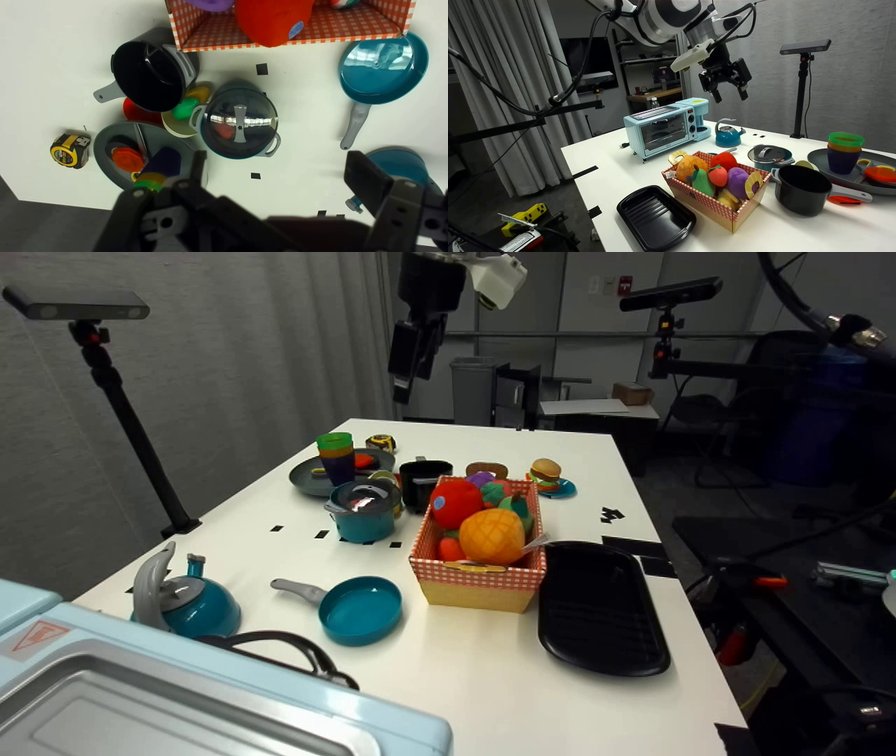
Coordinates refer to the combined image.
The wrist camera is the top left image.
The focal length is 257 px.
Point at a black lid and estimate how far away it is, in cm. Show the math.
Position in the image: (224, 139)
Edge pixels: (210, 101), (270, 144)
Size in the image = √((270 - 210)² + (144 - 101)²) = 74 px
Real size ≈ 11.6 cm
Distance from the camera = focal length · real size / size in the image = 257 · 11.6 / 74 = 40.3 cm
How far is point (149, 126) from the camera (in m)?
0.51
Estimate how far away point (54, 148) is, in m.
0.55
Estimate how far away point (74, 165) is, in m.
0.58
